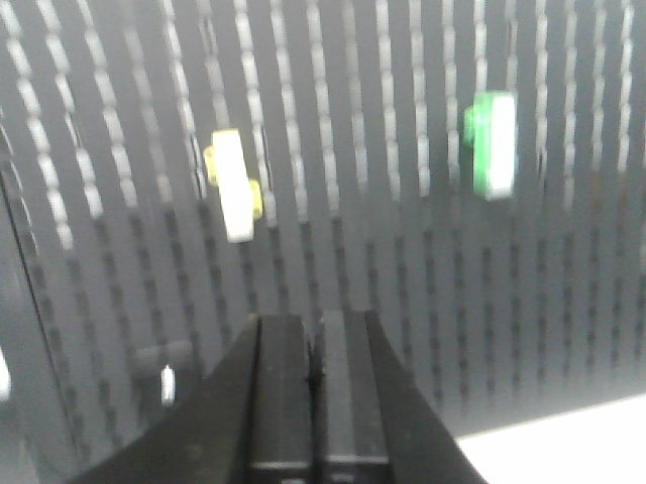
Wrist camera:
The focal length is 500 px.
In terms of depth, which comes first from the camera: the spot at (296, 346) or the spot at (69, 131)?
The spot at (296, 346) is closer.
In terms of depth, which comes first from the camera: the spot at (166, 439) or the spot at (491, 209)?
The spot at (166, 439) is closer.
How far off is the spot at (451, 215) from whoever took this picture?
Close to 0.259 m.
